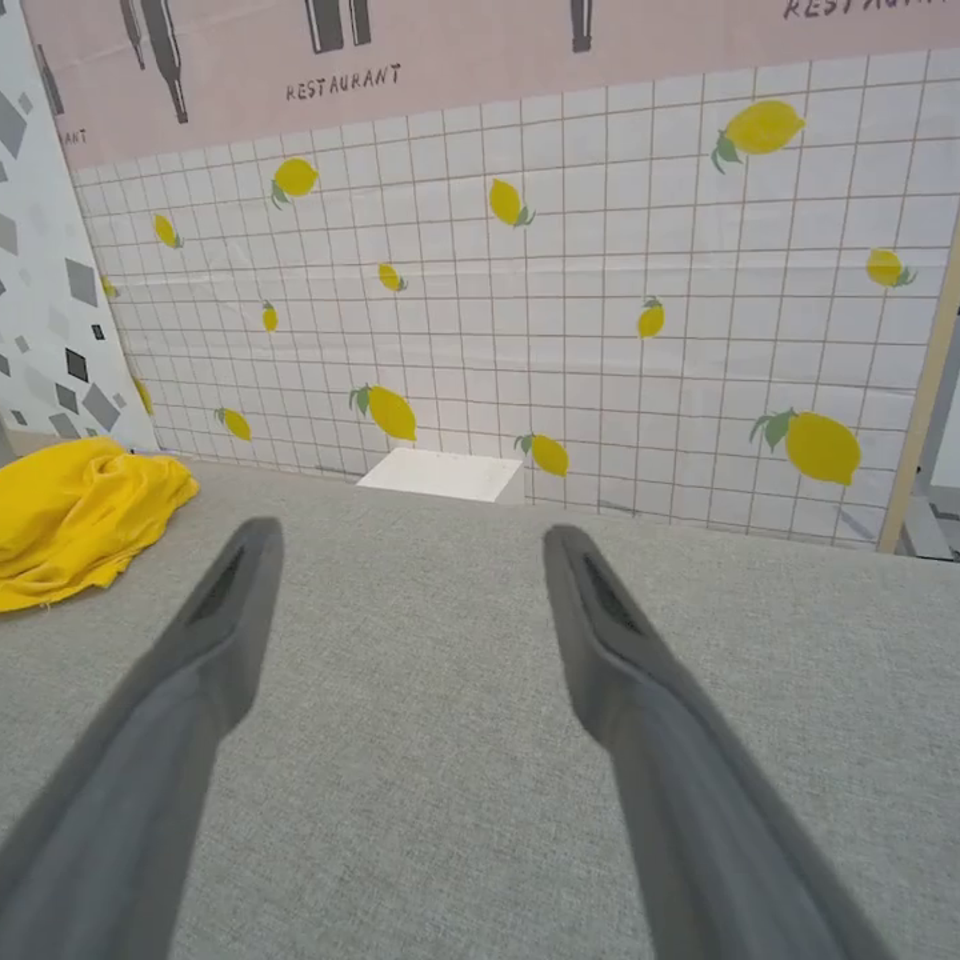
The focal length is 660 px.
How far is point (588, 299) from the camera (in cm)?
81.7
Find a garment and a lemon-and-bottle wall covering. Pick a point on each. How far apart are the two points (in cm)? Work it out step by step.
Garment: at (18, 538), depth ~ 40.0 cm
Lemon-and-bottle wall covering: at (539, 231), depth ~ 80.6 cm
Offset in the image plane ~ 53.4 cm
Depth offset = 80.6 - 40.0 = 40.6 cm
Distance = sqrt(offset in the image plane**2 + depth offset**2) = sqrt(53.4**2 + 40.6**2) = 67.1 cm
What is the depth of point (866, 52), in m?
0.596
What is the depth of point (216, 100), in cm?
92.0
